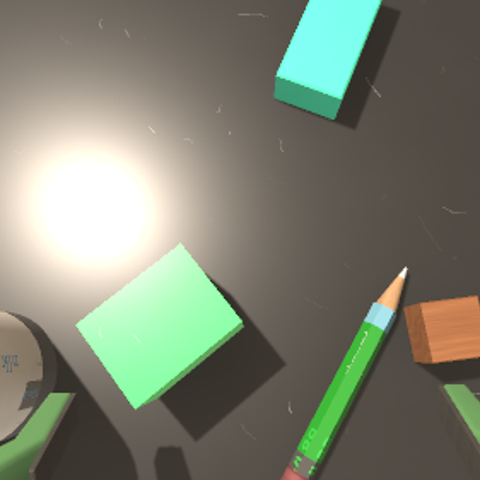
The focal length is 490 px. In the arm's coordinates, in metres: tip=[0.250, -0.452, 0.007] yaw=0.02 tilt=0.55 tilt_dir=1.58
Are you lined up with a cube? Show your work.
Cube: pixel (446, 330)
Spot straight below the gripper: (255, 387)
Gap right in the picture ≈ 0.073 m
Gap up in the picture ≈ 0.021 m
Picture right, in the arm's axes = (cos(yaw), sin(yaw)) = (cos(0.02), sin(0.02)) = (1.000, 0.020)
Picture up, in the arm's axes = (-sin(yaw), cos(yaw)) = (-0.020, 1.000)
Move = gap right × picture right + gap up × picture up = 0.073 × (1.000, 0.020) + 0.021 × (-0.020, 1.000) = (0.073, 0.022) m
New position = tip + move = (0.250, -0.452) + (0.073, 0.022) = (0.323, -0.430) m
Distance to move = √(0.073² + 0.022²) = 0.076 m
Lined up (within 0.02 m)? 0.076 ≥ 0.02, so no
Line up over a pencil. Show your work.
Pencil: pixel (340, 395)
Spot straight below the gripper: (255, 387)
Gap right in the picture ≈ 0.033 m
Gap up in the picture ≈ -0.004 m
Picture right, in the arm's axes = (cos(yaw), sin(yaw)) = (cos(0.02), sin(0.02)) = (1.000, 0.020)
Picture up, in the arm's axes = (-sin(yaw), cos(yaw)) = (-0.020, 1.000)
Move = gap right × picture right + gap up × picture up = 0.033 × (1.000, 0.020) + (-0.004) × (-0.020, 1.000) = (0.033, -0.003) m
New position = tip + move = (0.250, -0.452) + (0.033, -0.003) = (0.283, -0.455) m
Distance to move = √(0.033² + (-0.003)²) = 0.033 m
Already lined up (within 0.02 m)? 0.033 ≥ 0.02, so no
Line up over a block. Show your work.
Block: pixel (159, 327)
Spot straight below the gripper: (255, 387)
Gap right in the picture ≈ -0.034 m
Gap up in the picture ≈ 0.023 m
Picture right, in the arm's axes = (cos(yaw), sin(yaw)) = (cos(0.02), sin(0.02)) = (1.000, 0.020)
Picture up, in the arm's axes = (-sin(yaw), cos(yaw)) = (-0.020, 1.000)
Move = gap right × picture right + gap up × picture up = -0.034 × (1.000, 0.020) + 0.023 × (-0.020, 1.000) = (-0.034, 0.022) m
New position = tip + move = (0.250, -0.452) + (-0.034, 0.022) = (0.216, -0.430) m
Distance to move = √((-0.034)² + 0.022²) = 0.040 m
Already lined up (within 0.02 m)? 0.040 ≥ 0.02, so no
